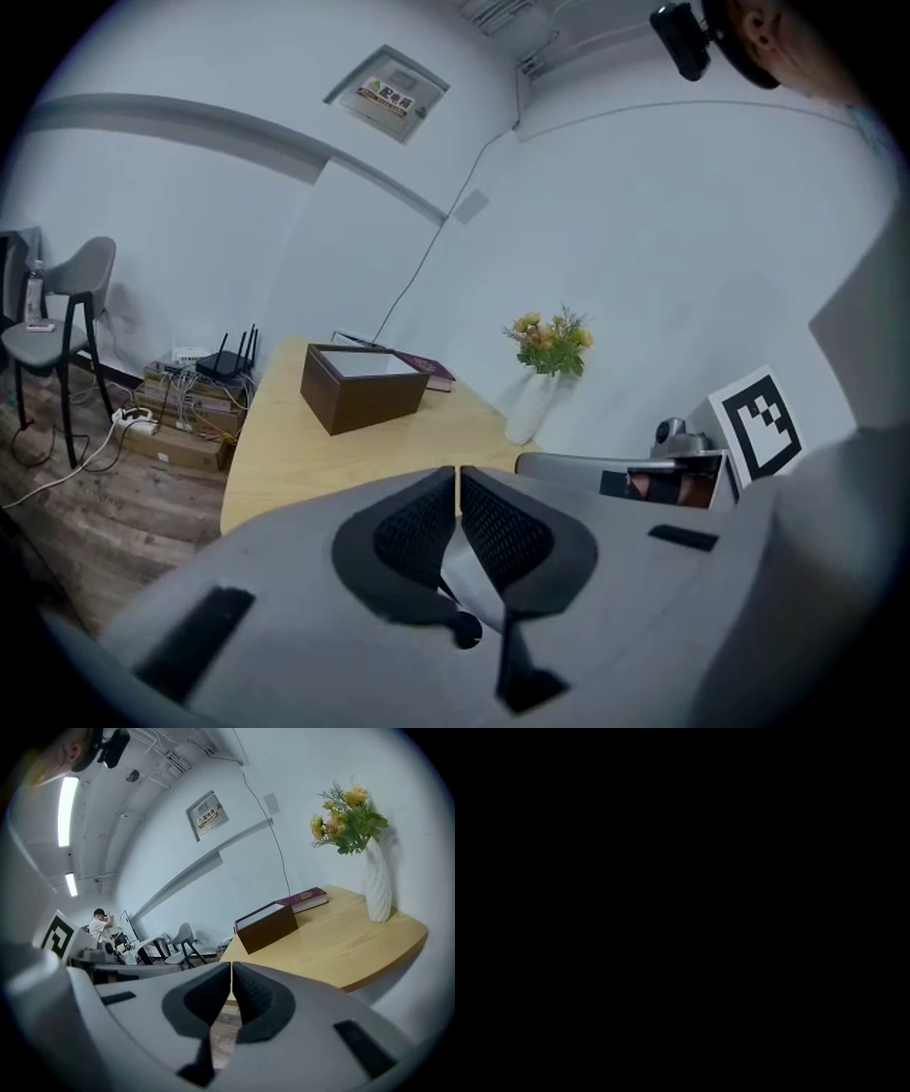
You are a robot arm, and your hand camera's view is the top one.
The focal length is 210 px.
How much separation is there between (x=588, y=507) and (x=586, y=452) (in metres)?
0.501

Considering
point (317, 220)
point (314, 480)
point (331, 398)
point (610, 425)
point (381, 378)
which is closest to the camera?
point (314, 480)

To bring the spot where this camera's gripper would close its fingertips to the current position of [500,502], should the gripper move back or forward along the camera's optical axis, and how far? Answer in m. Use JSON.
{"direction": "back", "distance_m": 0.039}

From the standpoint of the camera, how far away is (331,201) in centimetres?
76.8

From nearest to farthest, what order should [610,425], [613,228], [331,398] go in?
1. [331,398]
2. [610,425]
3. [613,228]

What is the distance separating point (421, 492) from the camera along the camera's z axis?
0.076 meters

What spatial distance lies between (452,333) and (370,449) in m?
0.705

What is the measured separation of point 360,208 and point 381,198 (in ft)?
0.387

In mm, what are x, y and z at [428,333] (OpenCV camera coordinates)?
(-129, -151, 1093)

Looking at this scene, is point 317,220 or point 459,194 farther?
point 459,194

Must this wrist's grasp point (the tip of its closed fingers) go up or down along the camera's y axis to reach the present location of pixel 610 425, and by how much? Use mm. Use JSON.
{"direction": "down", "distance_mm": 91}

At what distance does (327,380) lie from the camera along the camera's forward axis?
0.931 ft

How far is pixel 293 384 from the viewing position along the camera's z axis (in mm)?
358

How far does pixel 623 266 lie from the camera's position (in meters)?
0.446

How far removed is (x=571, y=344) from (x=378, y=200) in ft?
3.514

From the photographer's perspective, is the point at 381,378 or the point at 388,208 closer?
the point at 381,378

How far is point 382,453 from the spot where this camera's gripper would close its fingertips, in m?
0.239

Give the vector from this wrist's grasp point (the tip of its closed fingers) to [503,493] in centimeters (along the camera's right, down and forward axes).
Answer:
(1.0, -0.4, -3.7)

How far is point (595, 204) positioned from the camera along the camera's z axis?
1.693ft

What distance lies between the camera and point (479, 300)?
85.6 cm

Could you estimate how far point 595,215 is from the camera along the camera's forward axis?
51.7 cm

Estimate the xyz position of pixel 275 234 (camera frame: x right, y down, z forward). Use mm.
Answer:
(-829, -600, 735)

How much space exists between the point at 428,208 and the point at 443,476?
126.2cm

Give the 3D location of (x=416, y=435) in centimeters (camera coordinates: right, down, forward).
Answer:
(-6.8, 13.6, 38.5)

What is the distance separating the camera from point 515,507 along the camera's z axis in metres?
0.063

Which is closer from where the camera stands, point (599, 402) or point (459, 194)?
point (599, 402)

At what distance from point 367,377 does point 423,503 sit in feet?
0.872
